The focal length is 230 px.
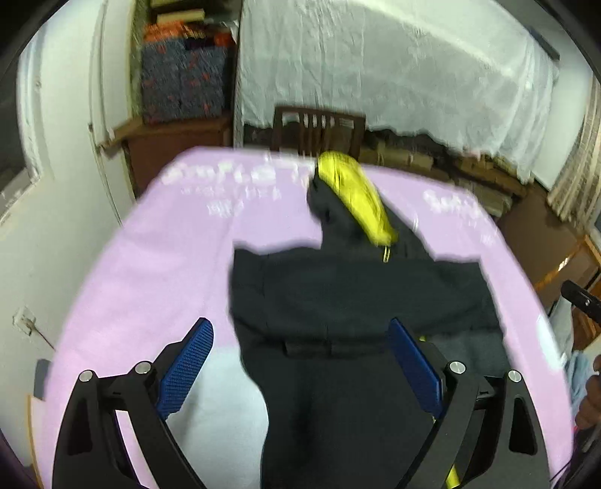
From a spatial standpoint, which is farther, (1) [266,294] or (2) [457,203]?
(2) [457,203]

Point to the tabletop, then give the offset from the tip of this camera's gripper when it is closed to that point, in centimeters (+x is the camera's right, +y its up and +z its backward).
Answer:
(150,271), offset (-19.7, 1.4, -12.5)

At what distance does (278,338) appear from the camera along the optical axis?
217 mm

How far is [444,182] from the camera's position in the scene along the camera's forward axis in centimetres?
114.3

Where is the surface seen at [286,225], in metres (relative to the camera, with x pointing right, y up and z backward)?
(-0.024, 0.047, -0.358)

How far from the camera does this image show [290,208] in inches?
15.31

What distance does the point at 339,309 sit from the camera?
0.251 meters

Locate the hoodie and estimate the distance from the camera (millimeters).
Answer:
[357, 297], 264 millimeters

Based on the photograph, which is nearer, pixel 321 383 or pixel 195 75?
pixel 321 383

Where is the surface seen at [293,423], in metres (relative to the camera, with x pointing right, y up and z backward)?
(-0.007, -0.147, -0.164)

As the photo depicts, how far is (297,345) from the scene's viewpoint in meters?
0.215

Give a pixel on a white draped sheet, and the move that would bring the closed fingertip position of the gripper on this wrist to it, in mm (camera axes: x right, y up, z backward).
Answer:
(394, 68), offset (409, 853, -570)

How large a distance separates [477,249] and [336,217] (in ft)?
1.154

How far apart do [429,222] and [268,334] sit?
16.10 inches

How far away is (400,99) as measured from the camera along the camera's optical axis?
813mm

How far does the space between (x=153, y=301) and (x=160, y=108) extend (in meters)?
1.248

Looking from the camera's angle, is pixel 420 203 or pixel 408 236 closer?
pixel 408 236

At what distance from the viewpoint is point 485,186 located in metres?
1.035

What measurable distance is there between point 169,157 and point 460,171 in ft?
5.172

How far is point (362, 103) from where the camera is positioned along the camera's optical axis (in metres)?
0.837
